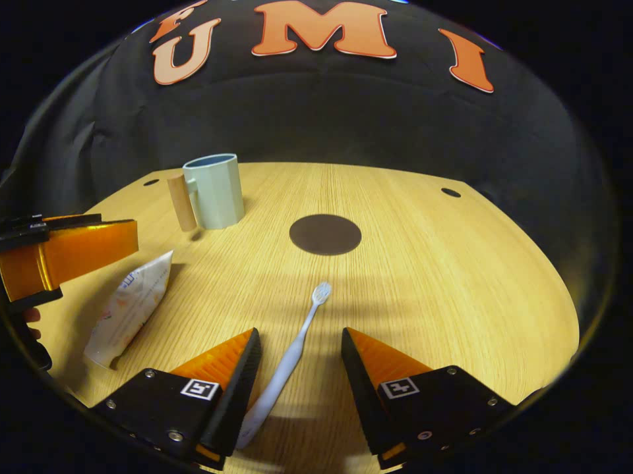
the surface at (x=275, y=87) or the coaster @ (x=326, y=234) nearer camera: the coaster @ (x=326, y=234)
the toothpaste @ (x=128, y=309) or the cup @ (x=215, y=191) nearer camera: the toothpaste
the surface at (x=180, y=141) or the toothbrush @ (x=289, y=359) nearer camera: the toothbrush @ (x=289, y=359)
the surface at (x=149, y=282) or the surface at (x=189, y=110) nearer camera: the surface at (x=149, y=282)
the surface at (x=153, y=364) or the surface at (x=361, y=173) nearer camera: the surface at (x=153, y=364)
distance from the coaster @ (x=326, y=234) to the toothbrush @ (x=289, y=359): 167 mm
3D distance between the surface at (x=189, y=110) and the cup @ (x=215, y=191): 475 mm
